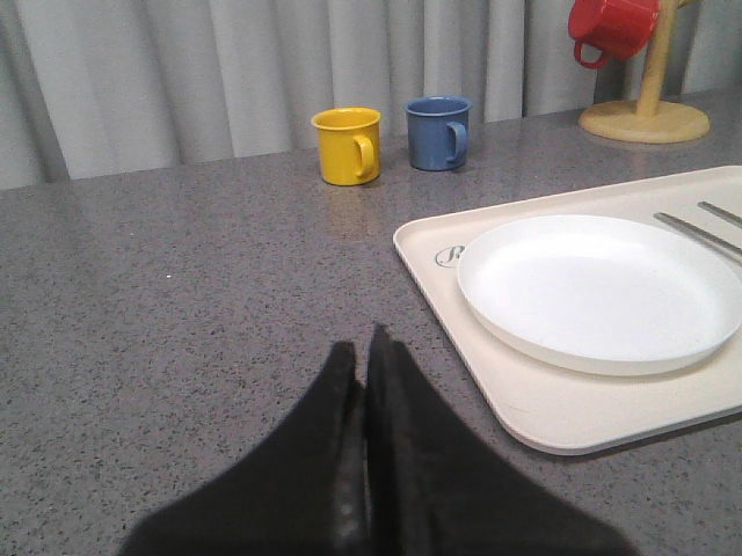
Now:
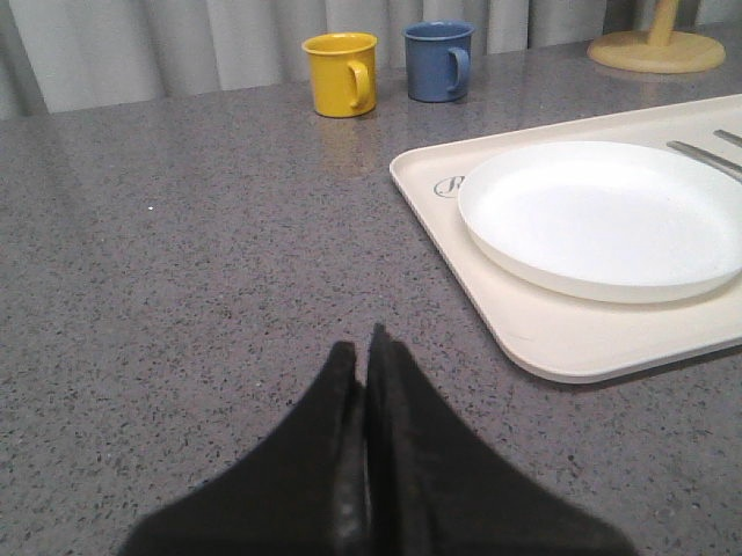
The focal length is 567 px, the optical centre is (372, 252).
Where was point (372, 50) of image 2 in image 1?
[376, 125]
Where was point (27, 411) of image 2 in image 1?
[55, 479]
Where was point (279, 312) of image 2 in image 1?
[290, 381]
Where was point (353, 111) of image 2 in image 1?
[358, 180]
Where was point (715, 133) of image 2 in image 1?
[699, 205]
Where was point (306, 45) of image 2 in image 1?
[315, 120]
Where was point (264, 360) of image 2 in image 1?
hidden
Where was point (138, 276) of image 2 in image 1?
[157, 345]
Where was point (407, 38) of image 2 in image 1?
[408, 113]
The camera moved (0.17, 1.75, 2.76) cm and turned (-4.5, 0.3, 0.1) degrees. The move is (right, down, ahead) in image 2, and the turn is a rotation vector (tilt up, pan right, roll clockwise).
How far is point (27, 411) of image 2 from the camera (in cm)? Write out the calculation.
In image 1: (55, 479)
Lens distortion: small
Without the rotation = (55, 479) rotated by (4.5, -0.3, -0.1) degrees = (60, 430)
Parallax in x = 60 − 27 = 33 px
Pixels from centre = 60 − 372 = -312 px
Depth = (focal length × move right − pixels from centre × move ahead) ÷ parallax = (567 × 0.17 − (-312) × 2.76) ÷ 33 = (96.39 − (-861.12)) ÷ 33 = 957.51 ÷ 33 = 29.0 cm
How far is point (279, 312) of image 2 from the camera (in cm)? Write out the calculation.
In image 1: (290, 381)
Lens distortion: small
Without the rotation = (290, 381) rotated by (4.5, -0.3, -0.1) degrees = (288, 335)
Parallax in y = 335 − 312 = 23 px
Pixels from centre = 335 − 252 = 83 px
Depth = (focal length × move down − pixels from centre × move ahead) ÷ parallax = (567 × 1.75 − 83 × 2.76) ÷ 23 = (992.25 − 229.08) ÷ 23 = 763.17 ÷ 23 = 33.2 cm
